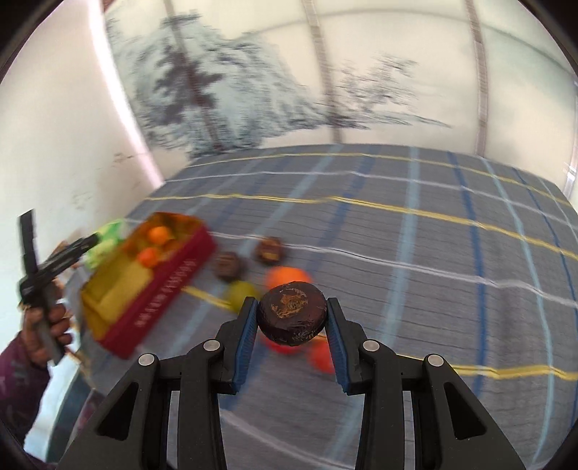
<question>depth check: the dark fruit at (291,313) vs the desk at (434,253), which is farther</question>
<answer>desk</answer>
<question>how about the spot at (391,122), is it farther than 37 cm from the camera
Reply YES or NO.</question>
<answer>YES</answer>
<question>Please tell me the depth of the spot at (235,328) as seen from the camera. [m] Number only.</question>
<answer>0.091</answer>
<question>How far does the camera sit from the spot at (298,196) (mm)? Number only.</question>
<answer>393</answer>
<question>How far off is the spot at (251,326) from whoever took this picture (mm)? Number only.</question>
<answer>99</answer>
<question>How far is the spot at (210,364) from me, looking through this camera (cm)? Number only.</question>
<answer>6.8</answer>
